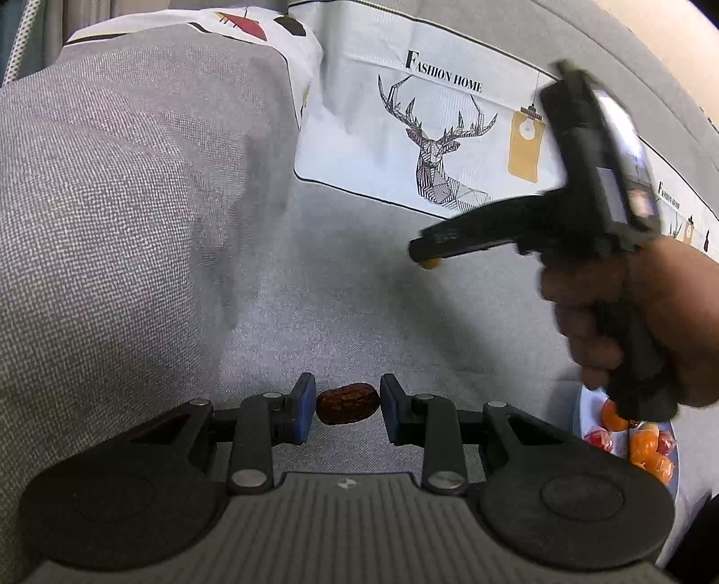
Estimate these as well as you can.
Operator: How far into the scene is pixel (437,366), counting from the camera? Report lengths in inches. Return JSON.
Robot: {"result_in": 9.7}
Operator: How far away does pixel (397,468) sit from the point where this was shot? Report lengths in inches. Return JSON.
Robot: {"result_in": 7.5}
Operator: Which sits closer to the camera, pixel (441,391) or pixel (351,285), in this frame? Return JSON.
Robot: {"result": "pixel (441,391)"}
